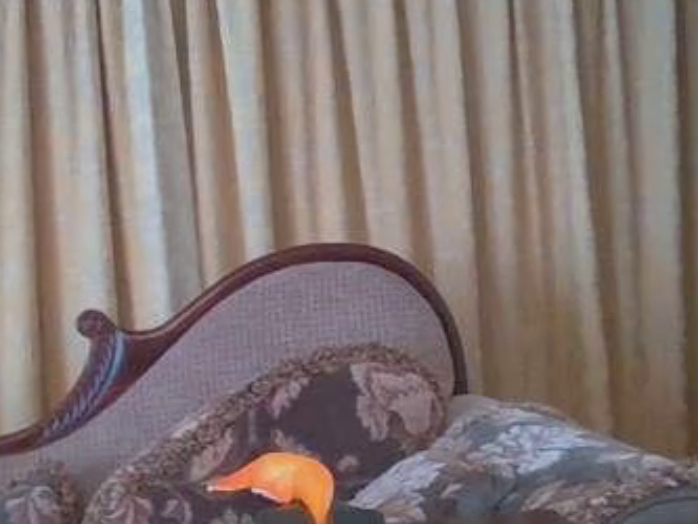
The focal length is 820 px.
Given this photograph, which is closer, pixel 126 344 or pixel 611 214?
pixel 126 344

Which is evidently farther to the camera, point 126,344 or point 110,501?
point 126,344

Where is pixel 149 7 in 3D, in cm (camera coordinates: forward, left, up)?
(228.0, 55.0, 69.9)

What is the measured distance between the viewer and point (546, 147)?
99.10 inches

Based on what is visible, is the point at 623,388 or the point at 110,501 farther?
the point at 623,388

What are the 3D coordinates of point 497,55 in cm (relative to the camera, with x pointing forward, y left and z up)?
(248.6, -42.6, 59.5)

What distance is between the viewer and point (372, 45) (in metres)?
2.427

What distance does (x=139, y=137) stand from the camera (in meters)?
2.249

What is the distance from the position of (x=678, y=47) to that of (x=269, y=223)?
1314 millimetres

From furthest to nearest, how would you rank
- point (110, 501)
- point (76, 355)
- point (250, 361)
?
1. point (76, 355)
2. point (250, 361)
3. point (110, 501)

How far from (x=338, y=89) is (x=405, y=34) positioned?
9.98 inches

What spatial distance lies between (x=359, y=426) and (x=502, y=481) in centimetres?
37.8

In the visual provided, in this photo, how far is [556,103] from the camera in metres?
2.501

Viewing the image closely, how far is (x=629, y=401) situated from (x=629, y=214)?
1.851ft

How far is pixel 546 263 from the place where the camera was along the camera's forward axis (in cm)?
251.6

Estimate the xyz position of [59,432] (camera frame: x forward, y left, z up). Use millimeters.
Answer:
(1697, 623, -367)

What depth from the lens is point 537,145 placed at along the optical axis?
99.24 inches

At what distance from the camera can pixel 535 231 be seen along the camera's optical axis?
251.5cm

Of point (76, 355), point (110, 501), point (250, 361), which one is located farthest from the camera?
point (76, 355)

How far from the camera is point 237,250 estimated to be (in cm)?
233.6

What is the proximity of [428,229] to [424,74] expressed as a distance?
1.463 feet

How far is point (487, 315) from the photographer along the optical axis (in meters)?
2.442

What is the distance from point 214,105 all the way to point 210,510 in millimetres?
1273
